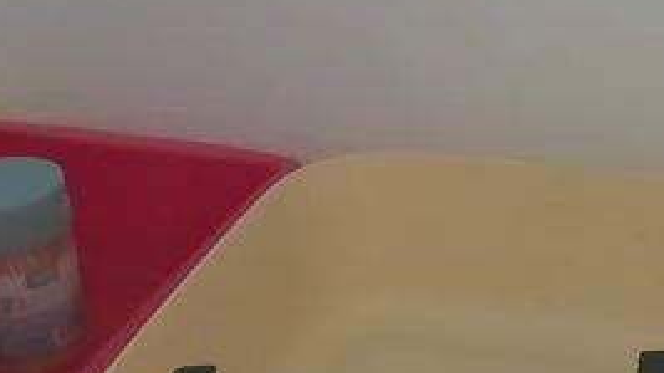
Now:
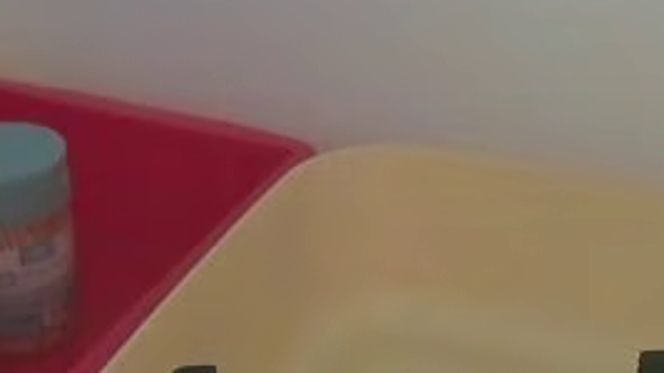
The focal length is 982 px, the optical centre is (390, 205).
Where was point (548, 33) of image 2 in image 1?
[511, 36]
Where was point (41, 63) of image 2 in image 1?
[37, 102]
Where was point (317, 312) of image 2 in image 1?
[311, 315]
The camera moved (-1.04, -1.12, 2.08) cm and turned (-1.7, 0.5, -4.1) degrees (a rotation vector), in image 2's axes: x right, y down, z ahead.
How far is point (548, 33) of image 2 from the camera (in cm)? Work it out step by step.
Match in image 1: (511, 36)
Lens distortion: small
Corrected for the turn = (511, 36) rotated by (1.7, -0.5, 4.1) degrees = (516, 15)
Shift in x = 516 - 548 = -32 px
Pixels from centre = 516 - 390 = 126 px
Depth = (focal length · move right - pixels from centre · move ahead) / shift = (982 · (-1.04) - 126 · 2.08) / (-32) = (-1021.28 - 262.08) / (-32) = -1283.36 / (-32) = 40.1 cm
